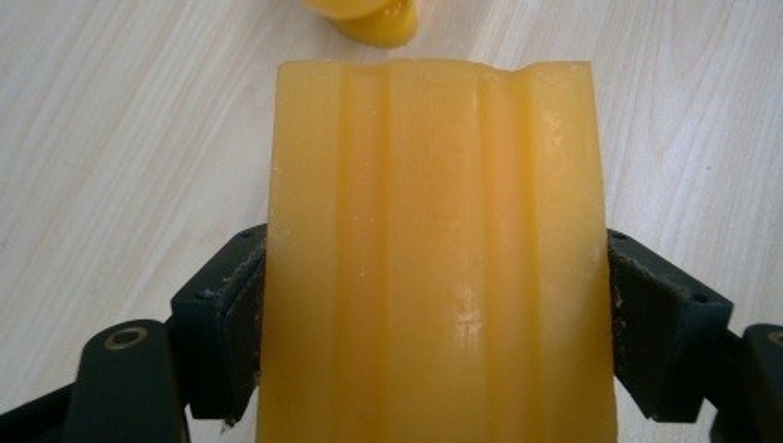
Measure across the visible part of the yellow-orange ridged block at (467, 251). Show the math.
True size ≈ 6.8 cm
Edges: (268, 251), (604, 251)
Size in pixels = 604 - 268 = 336 px
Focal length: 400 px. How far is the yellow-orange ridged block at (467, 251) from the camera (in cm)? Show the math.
Distance = focal length · true size / size in pixels = 400 · 6.8 / 336 = 8.1 cm
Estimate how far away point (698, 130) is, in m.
0.168
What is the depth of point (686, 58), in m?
0.176
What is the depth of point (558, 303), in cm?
7.8
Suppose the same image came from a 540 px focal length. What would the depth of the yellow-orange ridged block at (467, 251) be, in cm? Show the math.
Distance = focal length · true size / size in pixels = 540 · 6.8 / 336 = 10.9 cm
